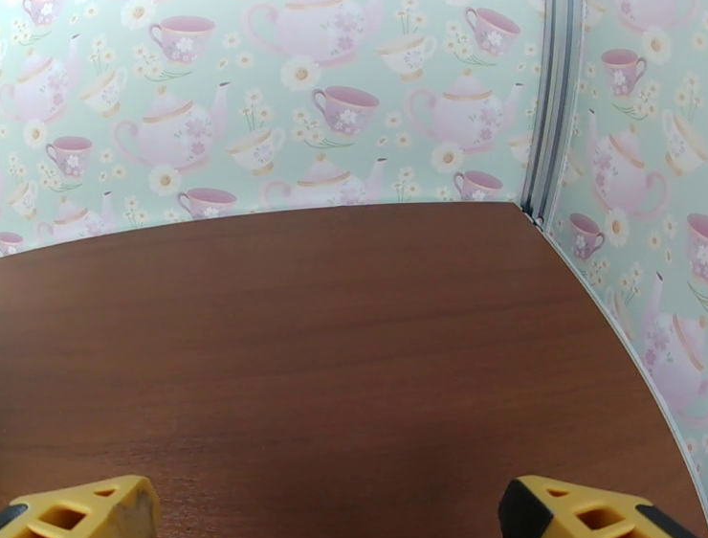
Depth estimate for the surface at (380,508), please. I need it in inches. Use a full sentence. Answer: Looking through the camera, the surface at (380,508) is about 6.9 inches away.
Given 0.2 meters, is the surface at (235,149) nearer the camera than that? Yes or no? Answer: No
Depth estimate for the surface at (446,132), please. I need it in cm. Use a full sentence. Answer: The surface at (446,132) is at a depth of 42.8 centimeters.
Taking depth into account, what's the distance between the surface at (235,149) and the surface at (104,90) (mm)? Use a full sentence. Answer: distance from the surface at (235,149) to the surface at (104,90) is roughly 171 millimeters
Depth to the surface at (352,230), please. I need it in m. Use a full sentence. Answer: The distance from the camera to the surface at (352,230) is 0.381 meters.
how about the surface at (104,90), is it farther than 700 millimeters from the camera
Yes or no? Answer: No
